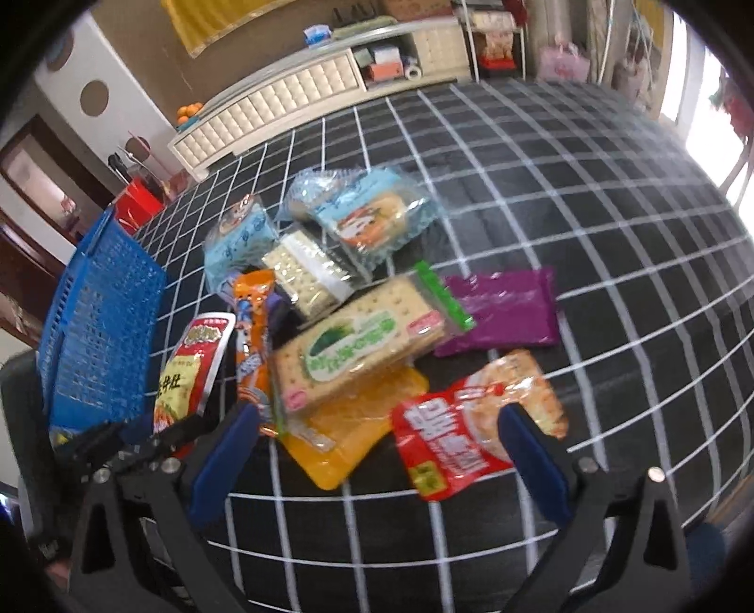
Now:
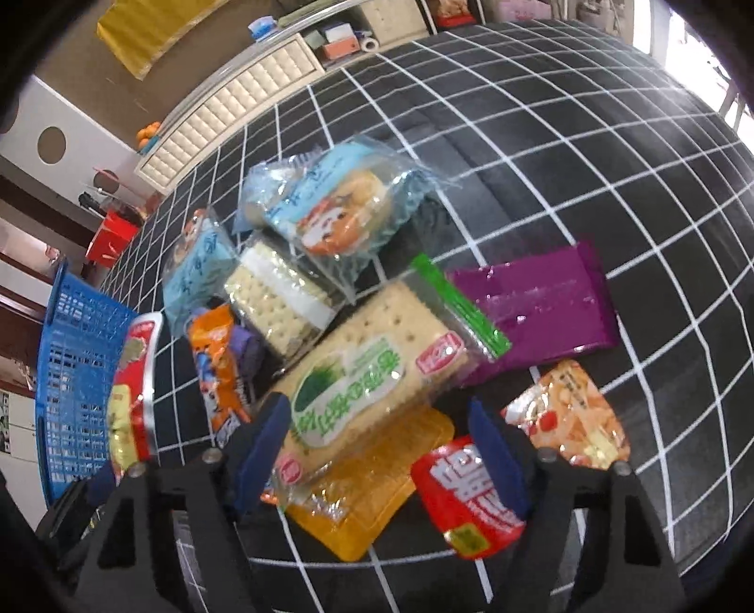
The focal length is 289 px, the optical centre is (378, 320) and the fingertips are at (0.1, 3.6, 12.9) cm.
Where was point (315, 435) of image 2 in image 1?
[323, 372]
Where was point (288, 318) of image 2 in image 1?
[315, 289]
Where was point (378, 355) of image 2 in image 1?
[380, 321]
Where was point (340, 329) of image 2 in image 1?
[354, 303]
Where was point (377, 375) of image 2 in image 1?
[378, 333]
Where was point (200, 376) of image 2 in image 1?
[240, 316]
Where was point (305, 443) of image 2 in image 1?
[313, 378]
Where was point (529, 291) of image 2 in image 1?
[496, 296]
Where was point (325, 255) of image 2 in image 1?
[354, 248]
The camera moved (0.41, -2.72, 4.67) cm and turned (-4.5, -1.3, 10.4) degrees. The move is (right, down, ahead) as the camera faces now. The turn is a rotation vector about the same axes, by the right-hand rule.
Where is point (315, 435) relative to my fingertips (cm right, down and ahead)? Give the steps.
Same point in image 1: (323, 372)
Lens distortion: too large to triangulate
Depth ≈ 11.5 cm
Right of the camera ≈ -2.7 cm
Down from the camera ≈ 4.9 cm
From the fingertips = (right, down, depth) − fingertips = (-2.7, 4.9, 11.5) − (0.1, 3.6, 12.9) = (-2.8, 1.3, -1.4) cm
Between the fingers? maybe
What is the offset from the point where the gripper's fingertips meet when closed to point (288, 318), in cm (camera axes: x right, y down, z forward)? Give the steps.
Same point in image 1: (315, 289)
Lens distortion: small
With the camera's turn undone = (315, 289) rotated by (4.5, 1.3, -10.4) degrees = (315, 278)
Shift in y = 278 − 318 = -40 px
Pixels from centre = 278 − 320 = -42 px
Depth = (focal length × move down − pixels from centre × move ahead) / shift = (289 × (-2.72) − (-42) × 4.67) / (-40) = (-786.08 − (-196.14)) / (-40) = -589.94 / (-40) = 14.7 cm
Right of the camera ≈ -4.8 cm
Down from the camera ≈ -0.1 cm
From the fingertips = (right, down, depth) − fingertips = (-4.8, -0.1, 14.7) − (0.1, 3.6, 12.9) = (-4.9, -3.7, 1.8) cm
Between the fingers? no
